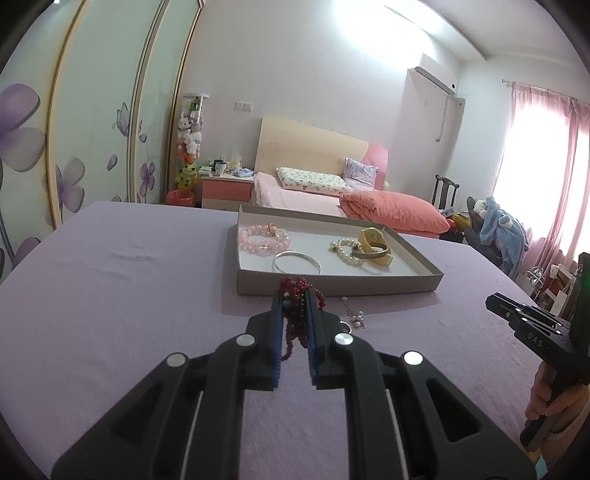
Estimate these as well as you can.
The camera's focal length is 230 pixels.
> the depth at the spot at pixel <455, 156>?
242.7 cm
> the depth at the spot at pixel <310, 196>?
180.0 cm
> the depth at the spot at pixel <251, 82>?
175.9 cm
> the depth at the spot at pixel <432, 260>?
45.6 cm
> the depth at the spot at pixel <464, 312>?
28.9 cm
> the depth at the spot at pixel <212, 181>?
180.7 cm
